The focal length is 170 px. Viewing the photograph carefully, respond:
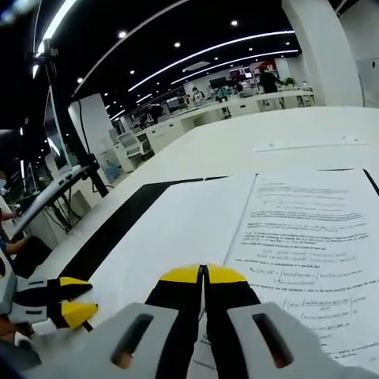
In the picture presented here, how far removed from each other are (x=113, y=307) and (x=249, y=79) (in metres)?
5.217

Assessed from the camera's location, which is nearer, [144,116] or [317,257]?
[317,257]

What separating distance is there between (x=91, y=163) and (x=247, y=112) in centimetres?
201.7

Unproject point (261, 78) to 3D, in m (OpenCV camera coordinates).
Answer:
(1.746, -2.824, 3.238)

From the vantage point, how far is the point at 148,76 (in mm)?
4395

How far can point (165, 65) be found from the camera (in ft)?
13.521

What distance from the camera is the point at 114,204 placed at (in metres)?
0.399

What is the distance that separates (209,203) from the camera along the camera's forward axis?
238mm

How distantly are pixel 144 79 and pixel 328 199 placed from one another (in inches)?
231.90

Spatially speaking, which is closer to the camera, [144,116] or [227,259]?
[227,259]

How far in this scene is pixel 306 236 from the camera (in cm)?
12.2

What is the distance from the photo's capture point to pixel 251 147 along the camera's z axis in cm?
38.6

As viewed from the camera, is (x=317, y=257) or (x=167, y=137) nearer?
(x=317, y=257)

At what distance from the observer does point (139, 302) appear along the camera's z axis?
13.2 cm

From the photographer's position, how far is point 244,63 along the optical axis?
476.4 cm

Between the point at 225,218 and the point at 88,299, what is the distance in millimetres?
209

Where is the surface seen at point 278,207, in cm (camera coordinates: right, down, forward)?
(10.2, 2.0, 17.1)
